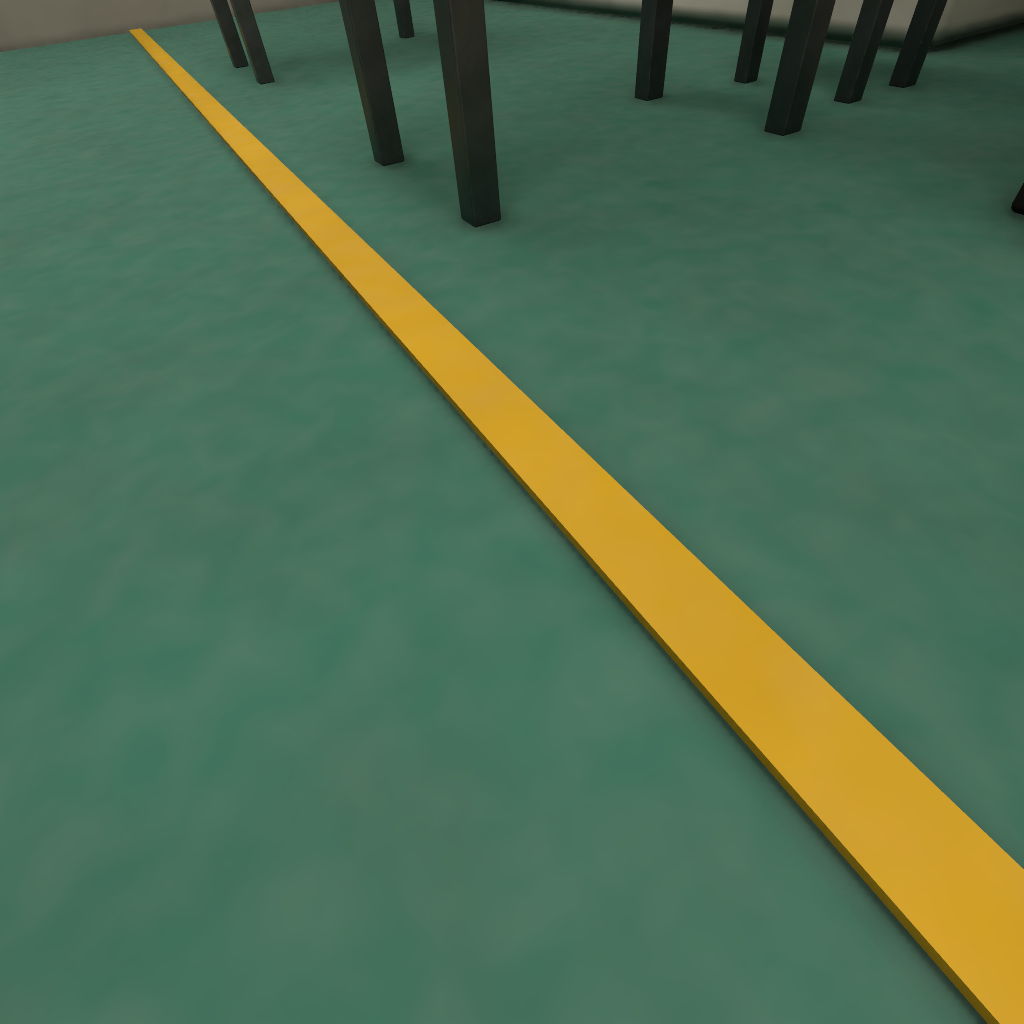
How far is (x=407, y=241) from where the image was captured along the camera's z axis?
0.76 metres

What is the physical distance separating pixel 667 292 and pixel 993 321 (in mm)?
308

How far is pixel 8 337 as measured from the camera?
649 millimetres

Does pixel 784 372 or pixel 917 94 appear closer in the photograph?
pixel 784 372

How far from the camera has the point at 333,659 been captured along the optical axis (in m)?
0.34

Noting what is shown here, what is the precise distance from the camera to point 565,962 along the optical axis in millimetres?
233

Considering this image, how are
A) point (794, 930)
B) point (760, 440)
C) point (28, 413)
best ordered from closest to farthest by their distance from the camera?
point (794, 930) < point (760, 440) < point (28, 413)

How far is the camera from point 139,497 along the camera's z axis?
0.45m

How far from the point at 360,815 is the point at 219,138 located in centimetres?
146.1

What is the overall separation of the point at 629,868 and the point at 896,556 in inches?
10.24

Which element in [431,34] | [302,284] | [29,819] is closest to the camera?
[29,819]

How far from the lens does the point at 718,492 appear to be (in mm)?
406

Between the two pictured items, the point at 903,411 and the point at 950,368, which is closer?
the point at 903,411

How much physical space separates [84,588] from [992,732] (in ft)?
1.84

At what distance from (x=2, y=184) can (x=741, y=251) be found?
1.39 meters

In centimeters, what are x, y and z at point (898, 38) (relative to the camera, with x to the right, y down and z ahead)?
(91.1, -111.6, 129.4)

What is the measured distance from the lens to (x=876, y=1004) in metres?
0.22

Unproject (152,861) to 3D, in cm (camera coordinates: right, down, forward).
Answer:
(-17.6, 17.2, 27.0)

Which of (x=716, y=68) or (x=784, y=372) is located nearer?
(x=784, y=372)

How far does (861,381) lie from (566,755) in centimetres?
41.6

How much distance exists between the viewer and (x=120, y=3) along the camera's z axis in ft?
8.74

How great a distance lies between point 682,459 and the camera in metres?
0.43

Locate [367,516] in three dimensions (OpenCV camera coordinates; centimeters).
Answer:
(-10.9, 0.3, 41.5)
